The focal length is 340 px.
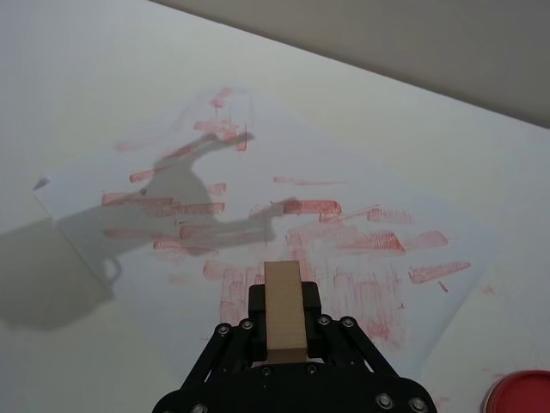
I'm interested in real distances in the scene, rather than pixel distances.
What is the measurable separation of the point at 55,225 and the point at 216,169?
13.1 cm

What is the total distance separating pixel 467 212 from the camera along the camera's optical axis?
0.241 metres

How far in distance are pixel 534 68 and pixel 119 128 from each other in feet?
1.190

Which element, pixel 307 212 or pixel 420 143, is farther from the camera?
pixel 420 143

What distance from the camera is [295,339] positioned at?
14.1 centimetres

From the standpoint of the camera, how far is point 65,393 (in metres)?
0.185

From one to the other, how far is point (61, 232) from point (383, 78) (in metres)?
0.322

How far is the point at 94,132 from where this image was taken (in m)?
0.321

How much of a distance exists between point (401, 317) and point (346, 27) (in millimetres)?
291

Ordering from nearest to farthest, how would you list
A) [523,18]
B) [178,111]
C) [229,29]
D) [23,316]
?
[23,316]
[523,18]
[178,111]
[229,29]

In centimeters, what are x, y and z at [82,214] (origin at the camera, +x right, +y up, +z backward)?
(-15.0, -0.6, -26.2)

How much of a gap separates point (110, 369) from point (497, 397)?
0.204 meters

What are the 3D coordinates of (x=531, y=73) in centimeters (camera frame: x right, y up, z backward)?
(21.0, 10.9, -27.4)

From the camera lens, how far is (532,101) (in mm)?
285

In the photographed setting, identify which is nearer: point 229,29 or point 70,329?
point 70,329

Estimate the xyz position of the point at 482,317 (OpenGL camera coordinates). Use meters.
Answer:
(0.122, -0.065, -0.197)

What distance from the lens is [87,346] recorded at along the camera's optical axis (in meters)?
0.199

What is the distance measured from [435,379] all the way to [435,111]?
9.11 inches

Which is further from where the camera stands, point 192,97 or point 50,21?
point 50,21

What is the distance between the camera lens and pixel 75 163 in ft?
0.980

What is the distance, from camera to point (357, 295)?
0.683 feet

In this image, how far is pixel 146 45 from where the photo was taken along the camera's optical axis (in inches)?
15.80

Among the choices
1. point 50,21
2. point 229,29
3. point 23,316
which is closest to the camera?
point 23,316
